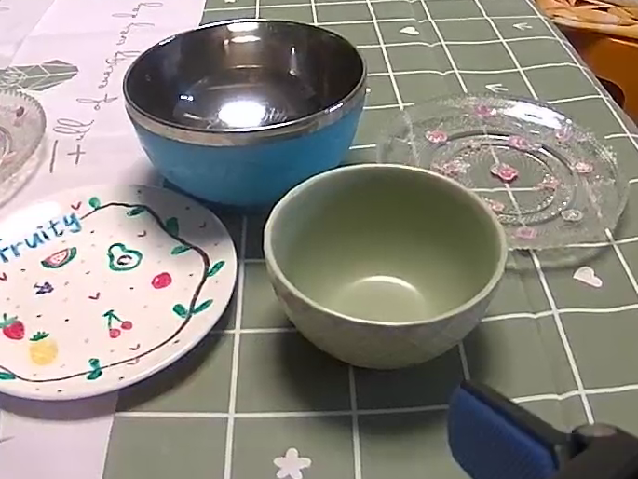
* **width across the blue steel-lined bowl located at (291, 76):** 11 cm
* **depth order the pale green ceramic bowl located at (384, 257) vs the blue steel-lined bowl located at (291, 76) - farther:** the blue steel-lined bowl
